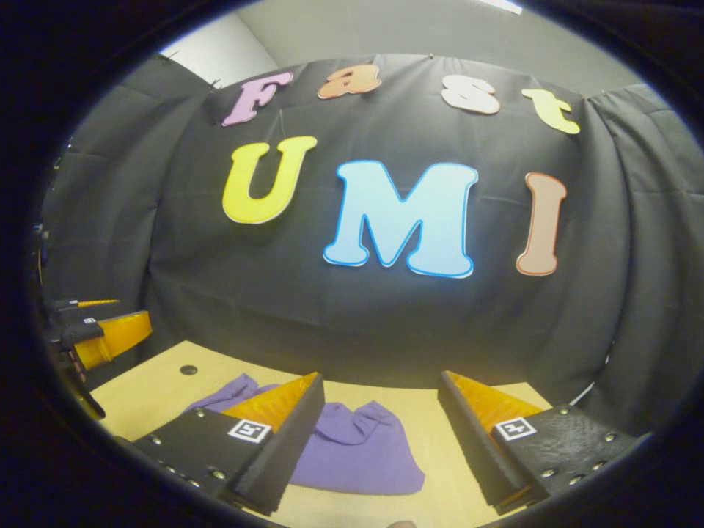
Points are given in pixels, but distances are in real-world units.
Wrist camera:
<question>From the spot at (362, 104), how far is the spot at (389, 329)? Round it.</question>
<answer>71 centimeters</answer>
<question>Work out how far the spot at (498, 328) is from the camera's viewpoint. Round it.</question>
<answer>46 centimeters</answer>
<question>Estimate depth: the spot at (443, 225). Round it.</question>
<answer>47 centimeters</answer>
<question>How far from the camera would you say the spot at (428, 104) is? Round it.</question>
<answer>50 centimeters</answer>
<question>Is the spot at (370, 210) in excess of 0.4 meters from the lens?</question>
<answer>yes</answer>
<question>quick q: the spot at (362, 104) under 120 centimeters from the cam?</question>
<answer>yes</answer>
